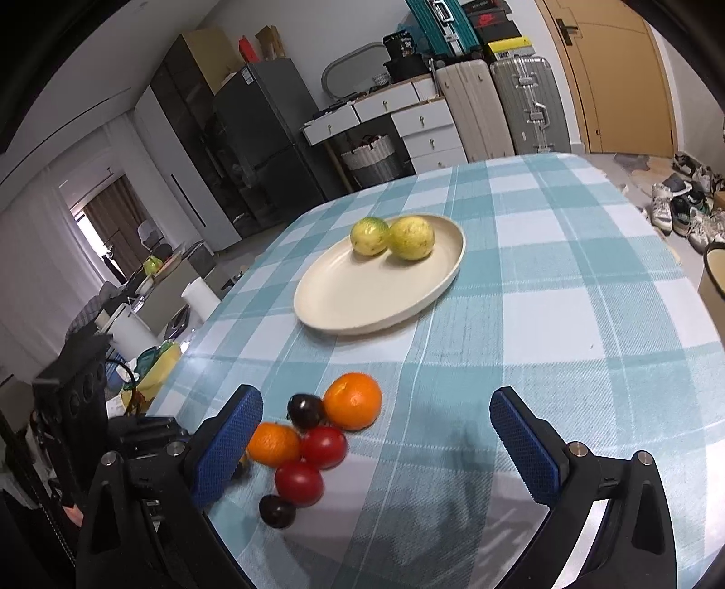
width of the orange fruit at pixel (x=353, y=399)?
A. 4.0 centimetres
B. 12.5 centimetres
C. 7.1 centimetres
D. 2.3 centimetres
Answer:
A. 4.0 centimetres
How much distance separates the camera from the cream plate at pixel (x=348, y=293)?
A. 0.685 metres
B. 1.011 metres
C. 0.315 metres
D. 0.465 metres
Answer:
C. 0.315 metres
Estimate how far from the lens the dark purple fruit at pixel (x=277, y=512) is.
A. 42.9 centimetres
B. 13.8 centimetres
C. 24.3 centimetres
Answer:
B. 13.8 centimetres
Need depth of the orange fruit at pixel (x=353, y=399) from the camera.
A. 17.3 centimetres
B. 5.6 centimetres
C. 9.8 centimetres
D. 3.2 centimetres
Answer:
A. 17.3 centimetres
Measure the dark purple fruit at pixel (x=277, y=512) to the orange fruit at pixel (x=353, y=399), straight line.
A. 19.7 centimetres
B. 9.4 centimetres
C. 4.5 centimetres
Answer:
B. 9.4 centimetres
